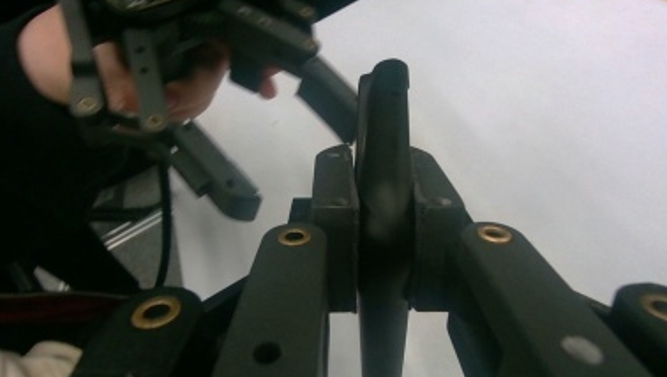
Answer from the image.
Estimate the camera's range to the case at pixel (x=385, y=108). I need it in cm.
10.3 centimeters from the camera.
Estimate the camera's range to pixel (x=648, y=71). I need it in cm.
29.8 centimeters from the camera.
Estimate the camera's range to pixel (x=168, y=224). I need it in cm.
37.7 centimeters from the camera.
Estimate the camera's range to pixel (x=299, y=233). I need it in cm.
7.8 centimeters from the camera.
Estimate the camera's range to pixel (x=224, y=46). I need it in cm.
19.4 centimeters from the camera.
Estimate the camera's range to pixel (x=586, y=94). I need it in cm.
30.5 centimeters from the camera.
